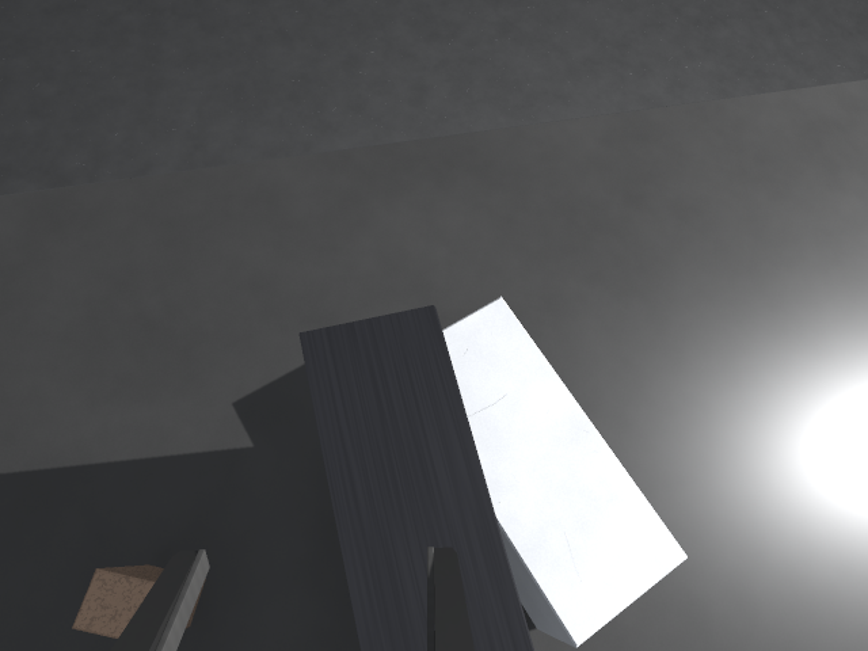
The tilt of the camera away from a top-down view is 22 deg.
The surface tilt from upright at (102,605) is 90 deg.
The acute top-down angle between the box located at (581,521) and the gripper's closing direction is 58 deg.
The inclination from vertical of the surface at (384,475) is 90 deg.
